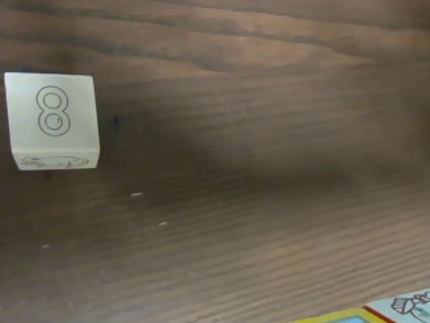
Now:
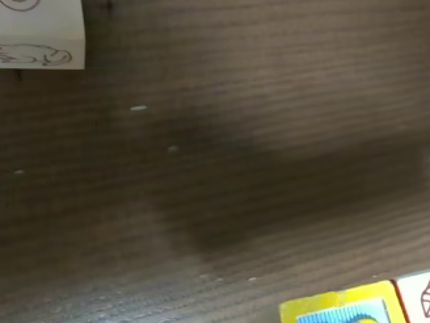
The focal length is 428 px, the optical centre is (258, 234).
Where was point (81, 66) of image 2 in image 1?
[94, 166]
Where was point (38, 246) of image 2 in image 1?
[58, 303]
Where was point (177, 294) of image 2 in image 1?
out of view
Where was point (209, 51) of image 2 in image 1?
[191, 149]
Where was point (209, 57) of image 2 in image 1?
[191, 153]
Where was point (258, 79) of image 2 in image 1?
[230, 168]
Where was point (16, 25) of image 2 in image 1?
[52, 145]
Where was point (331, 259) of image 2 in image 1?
[294, 309]
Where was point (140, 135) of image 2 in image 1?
[138, 215]
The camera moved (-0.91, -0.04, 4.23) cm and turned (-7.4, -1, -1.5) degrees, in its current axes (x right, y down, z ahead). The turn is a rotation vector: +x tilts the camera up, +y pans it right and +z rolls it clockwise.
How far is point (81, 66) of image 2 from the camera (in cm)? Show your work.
In image 1: (94, 166)
Lens distortion: small
With the camera's turn undone = (94, 166) rotated by (7.4, 1, 1.5) degrees = (100, 104)
Parallax in y = 104 − 66 = 38 px
Pixels from centre = 104 − 234 = -130 px
Depth = (focal length × move down − pixels from centre × move ahead) / parallax = (428 × (-0.04) − (-130) × 4.23) / 38 = (-17.12 − (-549.9)) / 38 = 532.78 / 38 = 14.0 cm
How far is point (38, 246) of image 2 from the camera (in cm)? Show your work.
In image 1: (58, 303)
Lens distortion: small
With the camera's turn undone = (58, 303) rotated by (7.4, 1, 1.5) degrees = (68, 242)
Parallax in x = 68 − 38 = 30 px
Pixels from centre = 68 − 258 = -190 px
Depth = (focal length × move right − pixels from centre × move ahead) / parallax = (428 × (-0.91) − (-190) × 4.23) / 30 = (-389.48 − (-803.7)) / 30 = 414.22 / 30 = 13.8 cm
